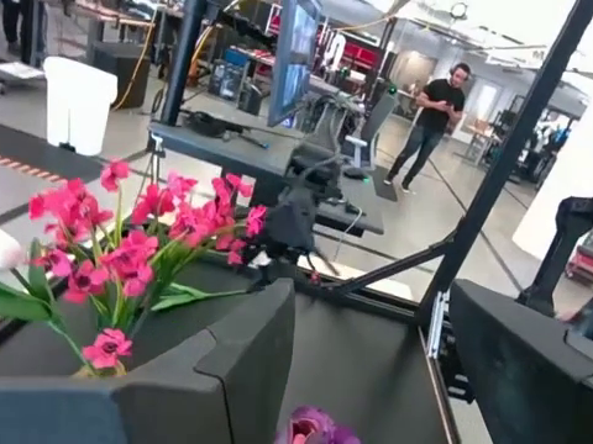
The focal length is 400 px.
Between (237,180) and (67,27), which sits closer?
(237,180)

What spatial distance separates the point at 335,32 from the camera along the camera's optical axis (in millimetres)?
4813

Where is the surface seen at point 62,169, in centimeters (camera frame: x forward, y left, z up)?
(273.6, 149.9, 33.8)

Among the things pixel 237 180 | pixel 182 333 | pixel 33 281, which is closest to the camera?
pixel 33 281

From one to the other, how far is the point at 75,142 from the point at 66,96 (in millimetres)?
323

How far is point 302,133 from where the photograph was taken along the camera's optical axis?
167.9cm

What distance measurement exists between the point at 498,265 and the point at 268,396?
4.22m

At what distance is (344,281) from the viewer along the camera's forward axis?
3.166 feet

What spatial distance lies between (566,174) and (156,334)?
463.8cm

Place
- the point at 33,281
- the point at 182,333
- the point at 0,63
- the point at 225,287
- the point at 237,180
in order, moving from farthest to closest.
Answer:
the point at 0,63 > the point at 225,287 > the point at 182,333 > the point at 237,180 > the point at 33,281

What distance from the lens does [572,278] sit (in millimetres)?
4166

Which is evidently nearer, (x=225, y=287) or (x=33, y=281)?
(x=33, y=281)

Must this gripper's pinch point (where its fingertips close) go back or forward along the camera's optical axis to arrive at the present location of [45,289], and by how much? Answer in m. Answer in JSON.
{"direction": "forward", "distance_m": 0.291}

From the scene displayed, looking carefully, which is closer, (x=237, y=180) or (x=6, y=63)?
(x=237, y=180)

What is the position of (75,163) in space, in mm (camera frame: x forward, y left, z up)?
(2861, 1480, 396)

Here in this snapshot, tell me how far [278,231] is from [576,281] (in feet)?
15.42

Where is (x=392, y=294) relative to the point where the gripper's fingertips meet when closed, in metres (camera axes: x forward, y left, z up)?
(0.897, -0.225, -0.165)

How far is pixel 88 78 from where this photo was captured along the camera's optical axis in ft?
9.44

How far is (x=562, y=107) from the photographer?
4602mm

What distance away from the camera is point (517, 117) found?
74.1 cm

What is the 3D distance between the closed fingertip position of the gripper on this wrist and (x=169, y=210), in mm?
393

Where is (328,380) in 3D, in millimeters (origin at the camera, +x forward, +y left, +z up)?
(706, -57, -283)

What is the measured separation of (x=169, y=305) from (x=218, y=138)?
66.7 cm

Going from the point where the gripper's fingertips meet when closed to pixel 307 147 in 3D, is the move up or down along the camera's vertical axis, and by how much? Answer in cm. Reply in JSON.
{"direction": "up", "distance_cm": 13.5}

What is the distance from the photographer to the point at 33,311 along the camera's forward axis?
36.8 centimetres

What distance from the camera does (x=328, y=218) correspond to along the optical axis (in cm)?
126.4

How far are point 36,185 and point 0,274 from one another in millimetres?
2518
